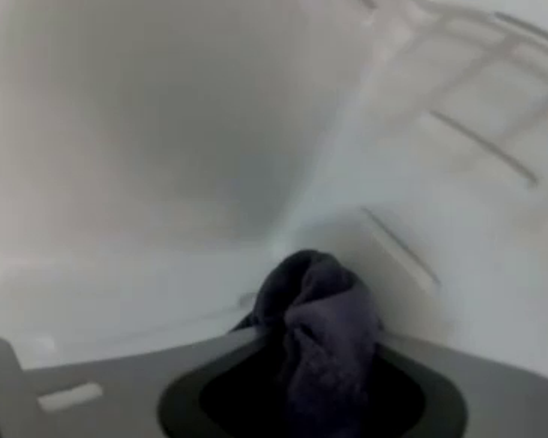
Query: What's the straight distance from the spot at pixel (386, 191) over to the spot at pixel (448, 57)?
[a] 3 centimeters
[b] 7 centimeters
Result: [b]
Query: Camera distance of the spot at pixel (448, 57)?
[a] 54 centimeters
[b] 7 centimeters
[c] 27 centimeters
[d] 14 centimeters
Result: [b]
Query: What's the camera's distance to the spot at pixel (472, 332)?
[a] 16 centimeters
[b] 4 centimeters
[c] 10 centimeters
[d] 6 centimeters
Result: [d]
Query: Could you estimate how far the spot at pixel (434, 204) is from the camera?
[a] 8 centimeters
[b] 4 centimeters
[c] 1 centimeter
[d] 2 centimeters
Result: [a]
